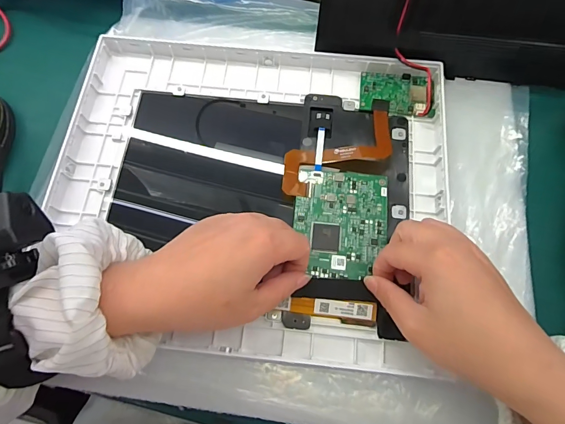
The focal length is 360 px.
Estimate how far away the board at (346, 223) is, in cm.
27.2
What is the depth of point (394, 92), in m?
0.314
